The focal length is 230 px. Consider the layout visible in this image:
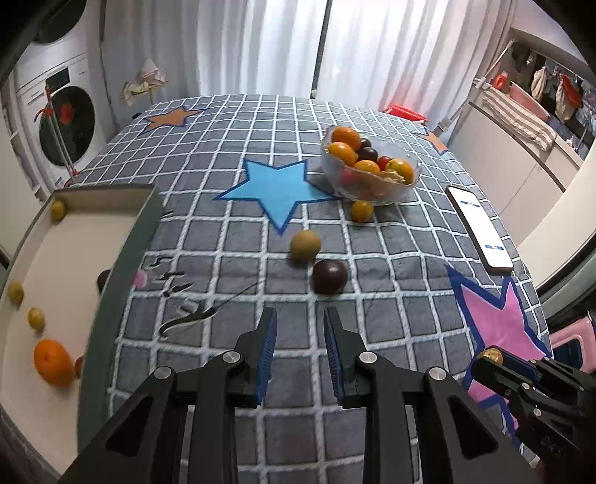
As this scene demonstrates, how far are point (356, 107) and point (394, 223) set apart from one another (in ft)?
1.385

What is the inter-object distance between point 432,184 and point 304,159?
210mm

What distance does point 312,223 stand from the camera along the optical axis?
22.6 cm

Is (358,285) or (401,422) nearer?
(401,422)

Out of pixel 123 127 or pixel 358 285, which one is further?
pixel 123 127

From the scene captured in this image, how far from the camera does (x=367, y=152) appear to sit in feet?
0.833

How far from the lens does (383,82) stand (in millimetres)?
1154

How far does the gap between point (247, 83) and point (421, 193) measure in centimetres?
142.3

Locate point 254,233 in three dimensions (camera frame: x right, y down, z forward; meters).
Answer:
(-0.042, -0.019, 0.209)

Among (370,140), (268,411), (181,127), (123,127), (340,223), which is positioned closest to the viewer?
(268,411)

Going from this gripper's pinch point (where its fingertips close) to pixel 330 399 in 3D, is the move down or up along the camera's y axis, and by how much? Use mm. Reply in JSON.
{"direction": "down", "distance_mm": 65}

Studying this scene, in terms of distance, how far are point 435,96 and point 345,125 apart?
1.557 metres

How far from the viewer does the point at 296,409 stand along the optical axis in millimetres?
128

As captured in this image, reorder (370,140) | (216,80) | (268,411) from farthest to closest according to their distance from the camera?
(216,80), (370,140), (268,411)

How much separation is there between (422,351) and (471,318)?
0.079 m

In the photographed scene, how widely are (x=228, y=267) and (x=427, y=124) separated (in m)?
1.943

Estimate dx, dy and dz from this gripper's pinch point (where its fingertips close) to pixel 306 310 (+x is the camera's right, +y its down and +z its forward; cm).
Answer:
(0.5, 0.8, 4.1)

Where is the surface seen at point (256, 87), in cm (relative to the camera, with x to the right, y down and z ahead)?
(-28.1, -107.3, 117.1)

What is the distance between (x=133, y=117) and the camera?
105.9 cm

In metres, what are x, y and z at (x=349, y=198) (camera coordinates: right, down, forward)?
(0.056, -0.062, 0.247)

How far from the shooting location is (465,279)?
0.667ft

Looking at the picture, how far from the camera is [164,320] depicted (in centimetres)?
14.8

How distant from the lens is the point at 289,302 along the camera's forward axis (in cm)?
17.4

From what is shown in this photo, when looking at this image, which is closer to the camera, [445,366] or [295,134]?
[445,366]

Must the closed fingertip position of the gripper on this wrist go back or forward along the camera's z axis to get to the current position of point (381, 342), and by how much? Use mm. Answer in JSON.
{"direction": "forward", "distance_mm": 32}

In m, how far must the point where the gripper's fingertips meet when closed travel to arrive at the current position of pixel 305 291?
0.051

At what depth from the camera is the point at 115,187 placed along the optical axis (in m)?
0.185
